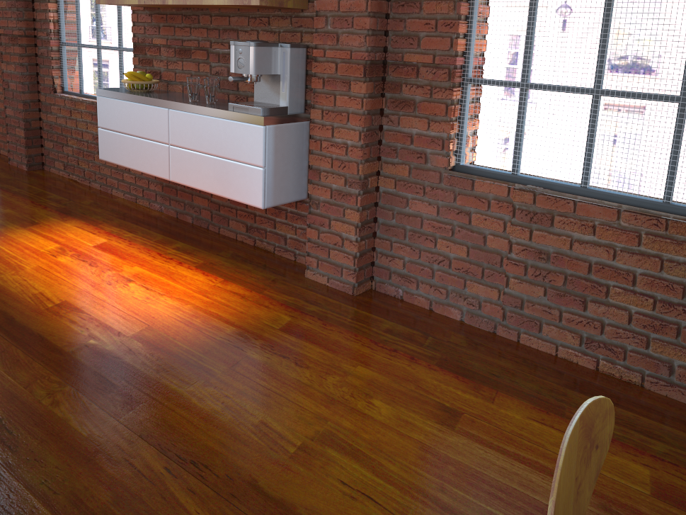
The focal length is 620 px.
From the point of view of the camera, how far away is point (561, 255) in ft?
8.43

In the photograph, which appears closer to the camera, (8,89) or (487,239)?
(487,239)

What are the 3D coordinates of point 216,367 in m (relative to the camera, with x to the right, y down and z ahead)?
(-0.49, 0.42, 2.50)

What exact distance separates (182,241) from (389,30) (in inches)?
73.1

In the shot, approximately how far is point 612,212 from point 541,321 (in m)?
0.58

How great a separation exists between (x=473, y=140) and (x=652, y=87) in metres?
3.93

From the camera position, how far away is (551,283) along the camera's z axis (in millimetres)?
2624

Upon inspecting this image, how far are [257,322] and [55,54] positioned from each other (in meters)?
3.54

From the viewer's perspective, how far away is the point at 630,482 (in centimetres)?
198

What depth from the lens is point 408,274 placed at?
3.13 m

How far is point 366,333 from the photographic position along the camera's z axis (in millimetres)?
2819

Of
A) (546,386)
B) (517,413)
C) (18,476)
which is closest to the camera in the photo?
(18,476)

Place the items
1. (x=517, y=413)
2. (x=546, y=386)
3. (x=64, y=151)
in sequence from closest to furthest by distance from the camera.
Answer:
1. (x=517, y=413)
2. (x=546, y=386)
3. (x=64, y=151)

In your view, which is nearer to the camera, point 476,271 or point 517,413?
point 517,413

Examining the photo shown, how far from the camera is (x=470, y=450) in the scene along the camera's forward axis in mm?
2092

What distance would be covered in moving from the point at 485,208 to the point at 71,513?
1884mm

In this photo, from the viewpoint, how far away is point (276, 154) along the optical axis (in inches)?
124

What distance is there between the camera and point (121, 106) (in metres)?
3.85

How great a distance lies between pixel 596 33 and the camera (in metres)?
5.97

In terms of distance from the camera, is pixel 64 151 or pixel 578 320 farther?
pixel 64 151

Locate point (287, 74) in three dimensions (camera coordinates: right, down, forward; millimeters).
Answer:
(-286, -942, 3126)

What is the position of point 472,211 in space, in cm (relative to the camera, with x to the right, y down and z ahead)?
(58, -21, 280)

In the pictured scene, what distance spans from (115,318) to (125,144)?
4.89 ft
